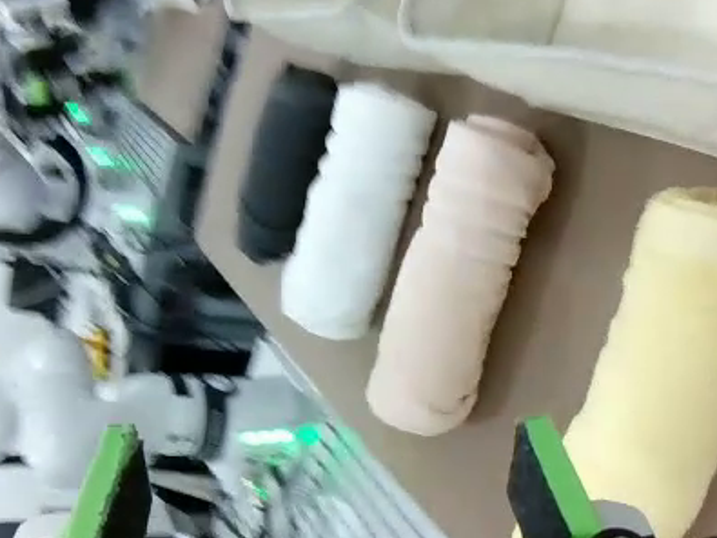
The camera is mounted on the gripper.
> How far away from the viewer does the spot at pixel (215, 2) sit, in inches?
68.7 inches
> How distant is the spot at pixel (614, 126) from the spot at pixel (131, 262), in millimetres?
1767 millimetres
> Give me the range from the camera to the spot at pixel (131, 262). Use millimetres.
1924 millimetres
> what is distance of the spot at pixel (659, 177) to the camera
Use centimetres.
35.7 centimetres
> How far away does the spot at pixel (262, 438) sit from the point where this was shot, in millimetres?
916 millimetres
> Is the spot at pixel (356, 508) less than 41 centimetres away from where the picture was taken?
No
